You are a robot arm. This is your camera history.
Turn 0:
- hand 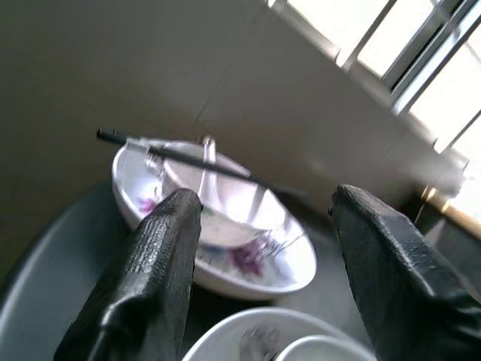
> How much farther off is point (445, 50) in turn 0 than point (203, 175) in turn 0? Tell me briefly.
Approximately 13.4in.
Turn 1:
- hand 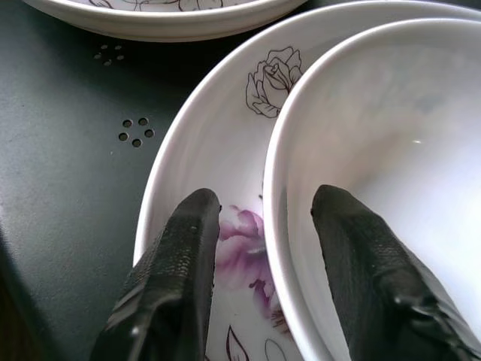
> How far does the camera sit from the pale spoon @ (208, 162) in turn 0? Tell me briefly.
12.3in.
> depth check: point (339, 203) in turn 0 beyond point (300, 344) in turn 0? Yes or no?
no
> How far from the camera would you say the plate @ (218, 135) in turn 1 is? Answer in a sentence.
It's roughly 5.1in from the lens.
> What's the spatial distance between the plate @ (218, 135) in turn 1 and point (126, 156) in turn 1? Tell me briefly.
About 1.7in.
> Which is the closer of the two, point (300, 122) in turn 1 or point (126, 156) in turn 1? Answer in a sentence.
Point (300, 122) in turn 1 is closest.
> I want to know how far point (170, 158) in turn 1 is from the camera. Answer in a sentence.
That's 4.3in.
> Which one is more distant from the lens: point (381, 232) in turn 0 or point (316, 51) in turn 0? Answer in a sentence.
Point (316, 51) in turn 0 is farther.
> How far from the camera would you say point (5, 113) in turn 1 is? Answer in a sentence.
It's about 5.6in away.
